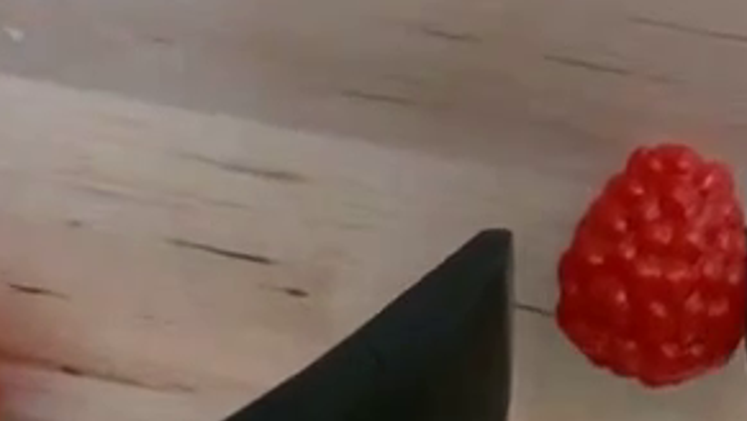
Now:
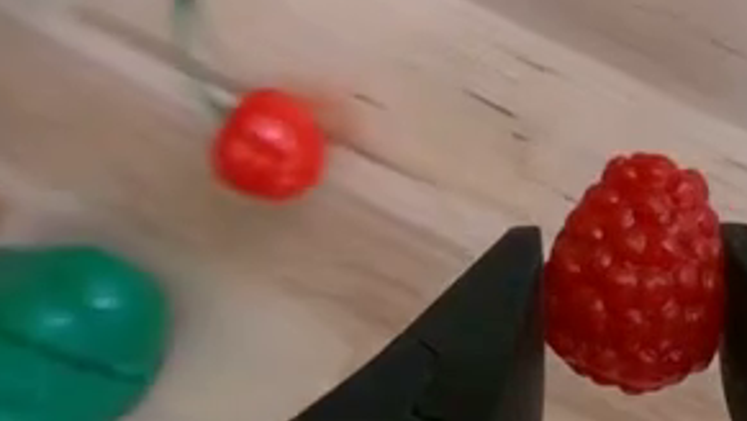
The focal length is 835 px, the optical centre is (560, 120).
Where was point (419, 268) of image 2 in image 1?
out of view
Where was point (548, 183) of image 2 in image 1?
hidden
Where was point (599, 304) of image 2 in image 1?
moved
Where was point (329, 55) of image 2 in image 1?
out of view
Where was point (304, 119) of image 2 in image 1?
out of view
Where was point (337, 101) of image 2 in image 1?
out of view
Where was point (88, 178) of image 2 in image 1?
out of view
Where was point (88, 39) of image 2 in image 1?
out of view
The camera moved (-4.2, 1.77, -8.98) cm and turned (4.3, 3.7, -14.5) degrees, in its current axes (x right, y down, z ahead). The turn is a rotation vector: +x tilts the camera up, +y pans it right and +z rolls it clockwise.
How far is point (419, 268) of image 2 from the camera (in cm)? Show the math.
Match in image 1: out of view, so can't triangulate
Depth: about 21.3 cm
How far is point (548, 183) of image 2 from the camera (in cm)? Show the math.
Match in image 1: hidden, so can't triangulate
Depth: about 20.6 cm
